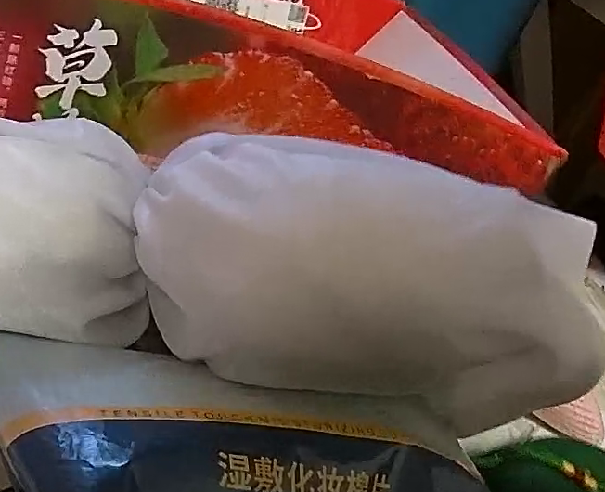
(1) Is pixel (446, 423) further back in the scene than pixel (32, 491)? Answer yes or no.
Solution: Yes
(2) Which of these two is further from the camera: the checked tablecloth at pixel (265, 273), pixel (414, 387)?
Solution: No checked tablecloth visible
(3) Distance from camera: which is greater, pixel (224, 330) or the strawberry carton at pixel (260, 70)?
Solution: strawberry carton at pixel (260, 70)
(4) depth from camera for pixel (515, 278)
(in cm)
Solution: 16.5
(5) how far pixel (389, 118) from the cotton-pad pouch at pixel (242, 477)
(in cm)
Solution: 19.9
